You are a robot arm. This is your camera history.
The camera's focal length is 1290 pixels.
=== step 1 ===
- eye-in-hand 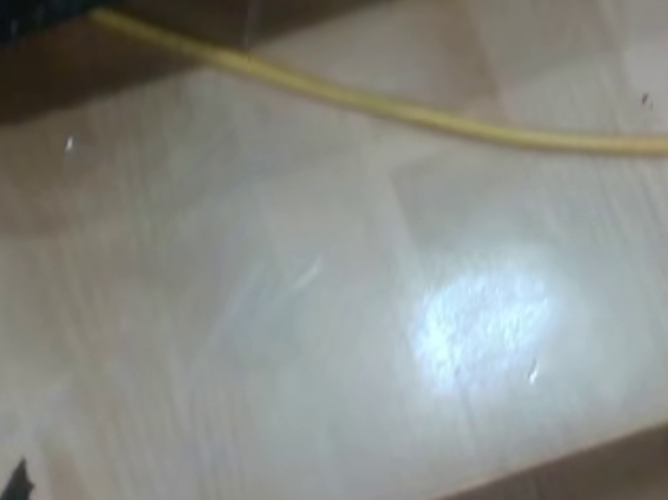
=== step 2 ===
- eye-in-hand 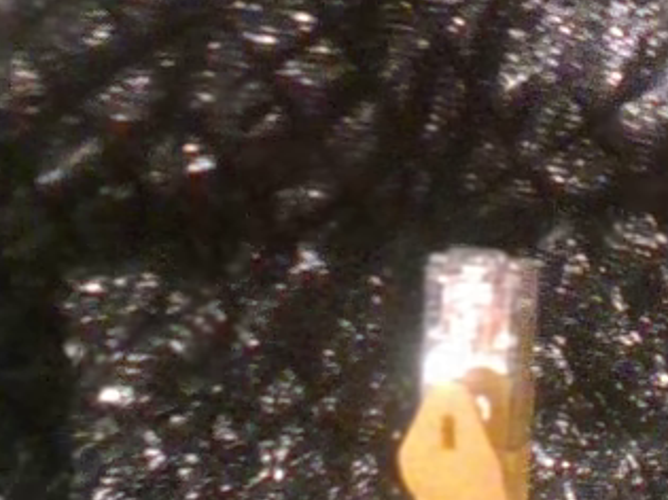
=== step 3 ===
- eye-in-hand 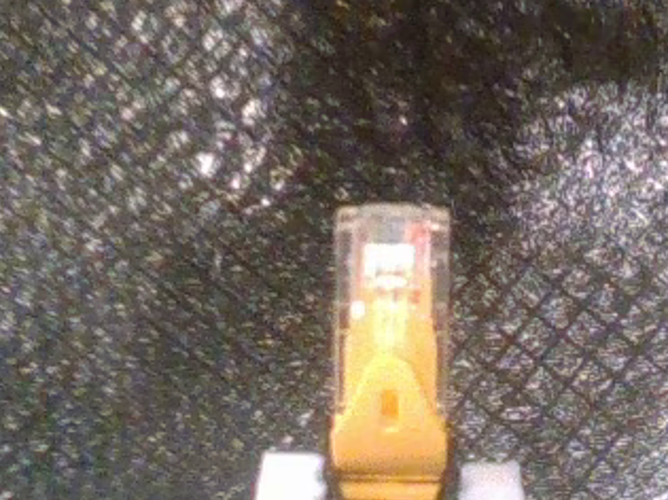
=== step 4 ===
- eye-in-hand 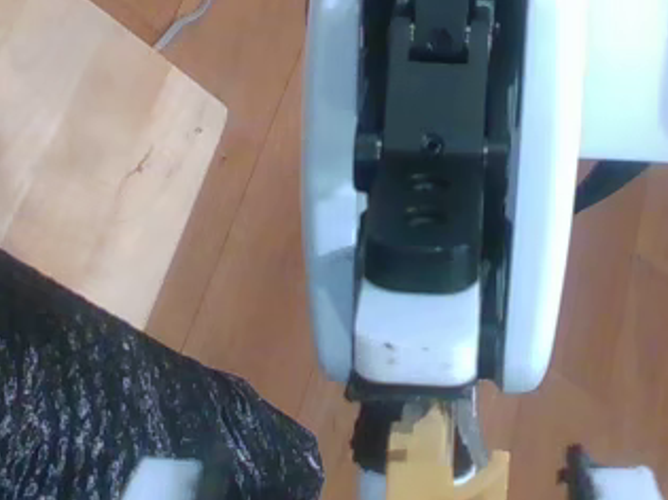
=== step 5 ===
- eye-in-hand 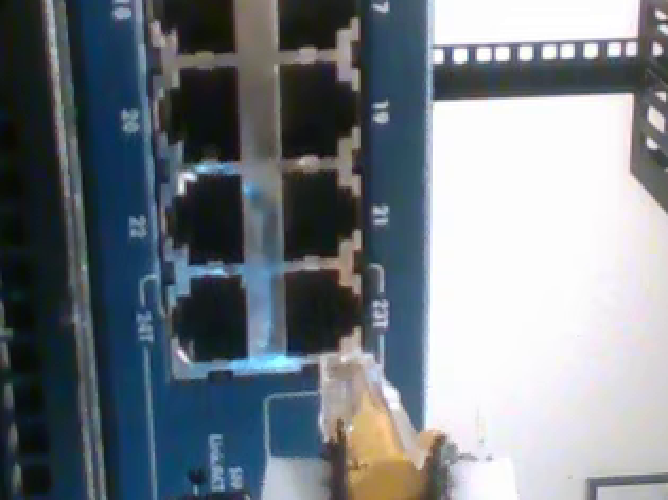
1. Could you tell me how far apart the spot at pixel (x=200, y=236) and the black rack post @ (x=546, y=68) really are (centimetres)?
Around 73.1 cm.
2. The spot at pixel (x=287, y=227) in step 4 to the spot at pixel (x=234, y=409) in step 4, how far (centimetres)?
Straight line: 126.3 cm.
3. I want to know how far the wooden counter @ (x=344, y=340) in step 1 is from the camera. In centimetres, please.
Estimated at 42.1 cm.
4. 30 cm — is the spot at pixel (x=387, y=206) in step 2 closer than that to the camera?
yes
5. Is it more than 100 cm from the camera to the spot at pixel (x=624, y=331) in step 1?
no
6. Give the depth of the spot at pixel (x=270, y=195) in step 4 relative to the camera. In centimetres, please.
It's roughly 185.4 cm from the lens.
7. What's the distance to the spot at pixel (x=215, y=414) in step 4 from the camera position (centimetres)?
Roughly 59.7 cm.
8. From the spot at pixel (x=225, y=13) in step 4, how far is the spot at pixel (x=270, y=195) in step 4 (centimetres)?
27.3 cm
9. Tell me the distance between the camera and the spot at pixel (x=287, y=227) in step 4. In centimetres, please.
Estimated at 186.4 cm.
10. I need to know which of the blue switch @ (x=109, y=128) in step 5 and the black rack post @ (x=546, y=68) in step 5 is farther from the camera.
The farther one is the black rack post.
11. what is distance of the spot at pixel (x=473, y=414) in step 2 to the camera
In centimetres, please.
It's roughly 13.9 cm from the lens.
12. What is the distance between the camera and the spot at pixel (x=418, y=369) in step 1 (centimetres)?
41.8 cm, roughly.
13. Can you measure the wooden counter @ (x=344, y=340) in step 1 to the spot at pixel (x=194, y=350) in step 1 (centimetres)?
Roughly 4.9 cm.
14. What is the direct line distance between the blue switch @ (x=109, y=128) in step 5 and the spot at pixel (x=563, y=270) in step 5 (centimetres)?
I'd say 248.9 cm.
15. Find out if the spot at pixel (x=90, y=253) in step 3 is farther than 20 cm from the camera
yes
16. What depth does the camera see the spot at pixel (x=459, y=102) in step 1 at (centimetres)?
43.0 cm, roughly.
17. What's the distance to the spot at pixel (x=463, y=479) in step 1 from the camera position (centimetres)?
Around 41.1 cm.
